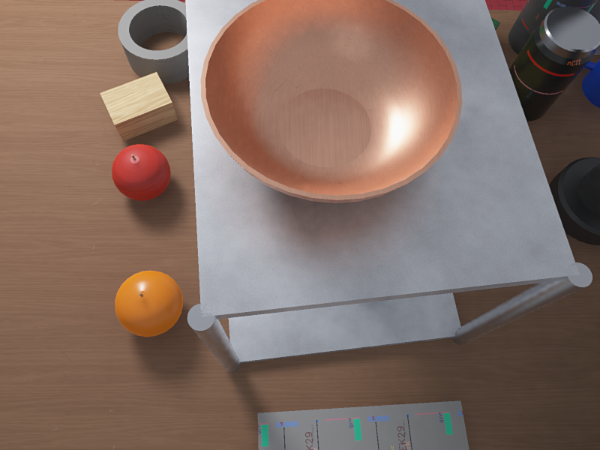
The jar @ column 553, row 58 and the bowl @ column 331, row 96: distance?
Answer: 337 mm
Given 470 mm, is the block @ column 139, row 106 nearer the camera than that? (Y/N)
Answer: N
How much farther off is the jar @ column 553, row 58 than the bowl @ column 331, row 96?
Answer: 188 mm
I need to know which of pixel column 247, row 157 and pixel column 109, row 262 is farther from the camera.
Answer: pixel column 109, row 262
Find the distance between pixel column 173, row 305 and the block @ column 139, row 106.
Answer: 260 mm
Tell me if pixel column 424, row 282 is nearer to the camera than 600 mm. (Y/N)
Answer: Y
